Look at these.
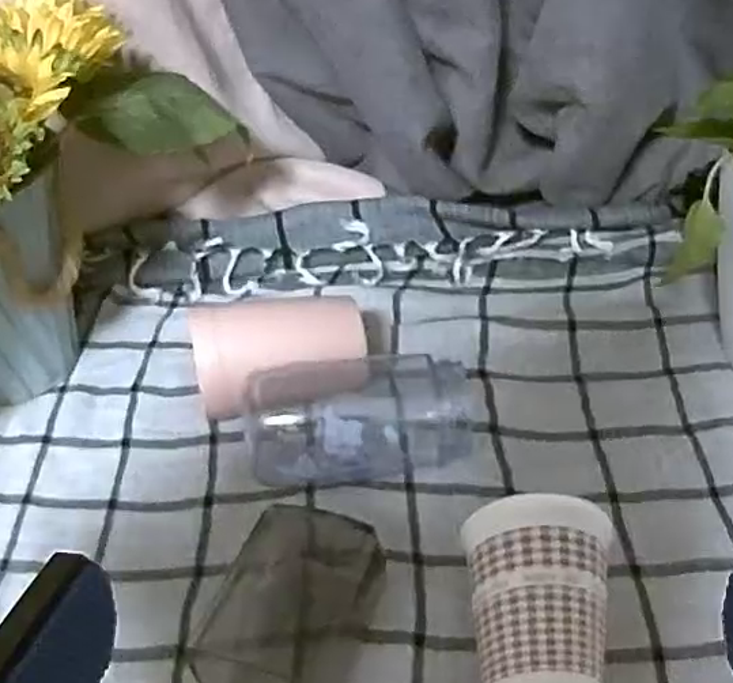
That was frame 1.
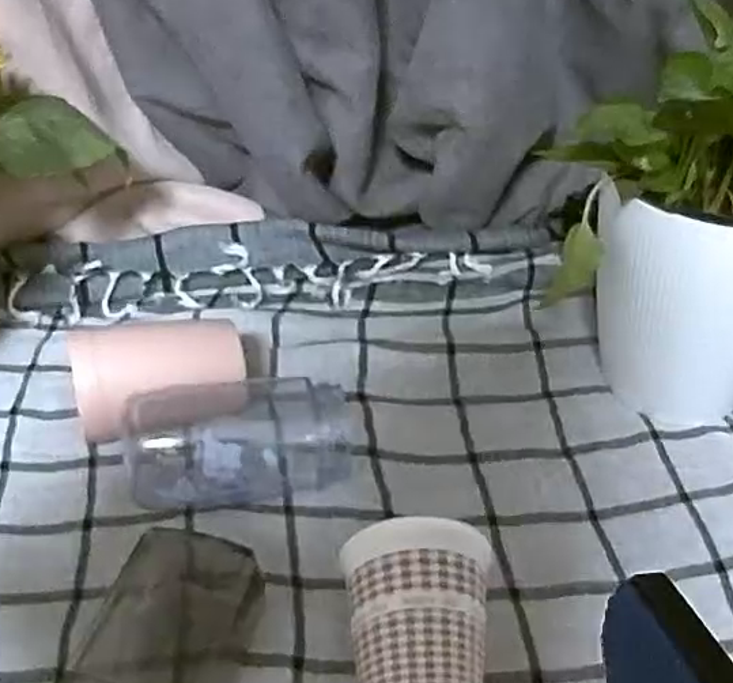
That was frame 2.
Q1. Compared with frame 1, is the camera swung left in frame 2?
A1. no

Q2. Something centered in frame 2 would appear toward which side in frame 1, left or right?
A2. right

